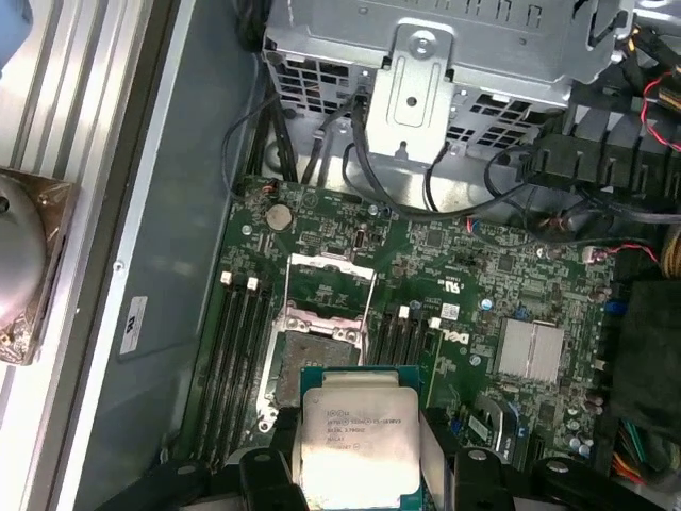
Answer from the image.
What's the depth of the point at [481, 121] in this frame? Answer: 301 mm.
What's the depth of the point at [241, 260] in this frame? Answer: 333 mm.
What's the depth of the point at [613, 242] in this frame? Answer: 327 mm.
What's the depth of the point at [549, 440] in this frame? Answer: 319 mm.
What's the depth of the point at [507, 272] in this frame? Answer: 329 mm.
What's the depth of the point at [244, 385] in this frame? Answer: 321 mm.
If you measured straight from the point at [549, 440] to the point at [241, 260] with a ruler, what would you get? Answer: 275 mm.
